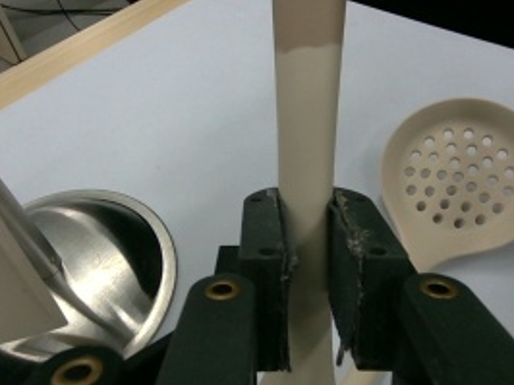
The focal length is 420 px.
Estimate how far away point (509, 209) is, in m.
0.260
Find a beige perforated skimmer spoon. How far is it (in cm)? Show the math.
Position in the image: (468, 175)
Edge pixels: (435, 103), (493, 247)
Span in the image = √((493 − 435)² + (247 − 103)²) = 155 px
True span ≈ 9.9 cm
Depth = focal length × true span / span in the image = 420 × 9.9 / 155 = 26.8 cm
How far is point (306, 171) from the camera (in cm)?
9.1
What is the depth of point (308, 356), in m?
0.110
